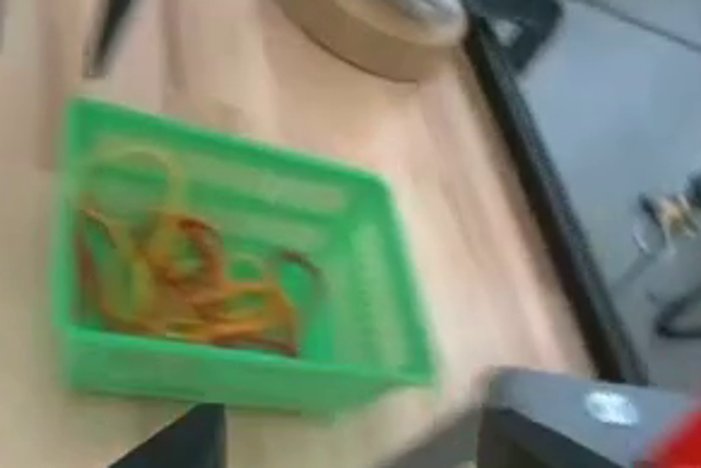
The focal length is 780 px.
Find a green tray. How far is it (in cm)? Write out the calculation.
Pixel: (304, 203)
Endpoints: (235, 404), (259, 145)
Span in pixels = √((259 − 235)² + (404 − 145)²) = 260 px
True span ≈ 11.4 cm
Distance from the camera = focal length × true span / span in pixels = 780 × 11.4 / 260 = 34.2 cm
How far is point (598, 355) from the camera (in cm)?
45.6
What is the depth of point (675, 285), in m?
2.236
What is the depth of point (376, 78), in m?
0.532
